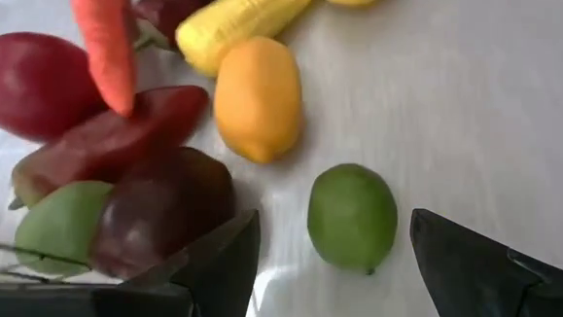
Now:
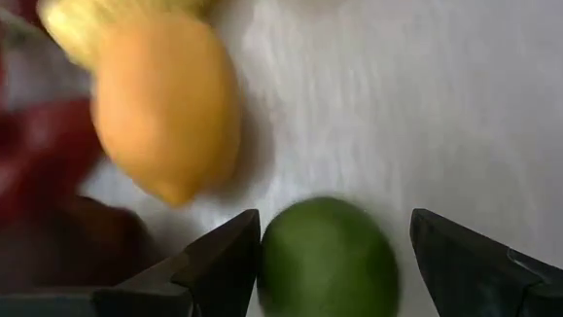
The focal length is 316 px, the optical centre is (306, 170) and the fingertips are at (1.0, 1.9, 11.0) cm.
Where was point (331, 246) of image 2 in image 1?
[355, 191]
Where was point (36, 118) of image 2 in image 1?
[164, 96]
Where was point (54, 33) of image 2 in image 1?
[183, 42]
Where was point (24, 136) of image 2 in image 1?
[154, 107]
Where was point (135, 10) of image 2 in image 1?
[239, 33]
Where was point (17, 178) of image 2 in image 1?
[144, 134]
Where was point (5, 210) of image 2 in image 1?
[133, 155]
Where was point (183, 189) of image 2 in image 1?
[265, 148]
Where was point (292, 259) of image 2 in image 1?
[326, 199]
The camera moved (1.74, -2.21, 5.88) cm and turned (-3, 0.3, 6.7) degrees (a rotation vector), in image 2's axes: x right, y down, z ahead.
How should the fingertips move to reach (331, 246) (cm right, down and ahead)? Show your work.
Match in image 1: (355, 191)
Lens distortion: small
Without the rotation = (355, 191) rotated by (3, -0.3, -6.7) degrees = (354, 169)
Shift in y = 169 - 246 = -77 px
Pixels from centre = 169 - 170 = -1 px
Depth = (focal length · move down - pixels from centre · move ahead) / shift = (316 · (-2.21) - (-1) · 5.88) / (-77) = (-698.36 - (-5.88)) / (-77) = -692.48 / (-77) = 9.0 cm
Right of the camera = (x - centre x) · depth / focal length = (331 - 306) · 9.0 / 316 = 0.7 cm
Down from the camera = (y - centre y) · depth / focal length = (246 - 170) · 9.0 / 316 = 2.2 cm
From the fingertips = (right, down, depth) - fingertips = (0.7, 2.2, 9.0) - (1.0, 1.9, 11.0) = (-0.3, 0.3, -2.0) cm
Would the fingertips close on that exact spot? yes
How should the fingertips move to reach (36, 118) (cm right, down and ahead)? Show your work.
Match in image 1: (164, 96)
Lens distortion: small
Without the rotation = (164, 96) rotated by (3, -0.3, -6.7) degrees = (151, 96)
Shift in x = 151 - 36 = 115 px
Pixels from centre = 151 - 306 = -155 px
Depth = (focal length · move right - pixels from centre · move ahead) / shift = (316 · 1.74 - (-155) · 5.88) / 115 = (549.84 - (-911.4)) / 115 = 1461.24 / 115 = 12.7 cm
Right of the camera = (x - centre x) · depth / focal length = (36 - 306) · 12.7 / 316 = -10.9 cm
Down from the camera = (y - centre y) · depth / focal length = (118 - 170) · 12.7 / 316 = -2.1 cm
From the fingertips = (right, down, depth) - fingertips = (-10.9, -2.1, 12.7) - (1.0, 1.9, 11.0) = (-11.9, -4.0, 1.7) cm
Would the fingertips close on that exact spot? no
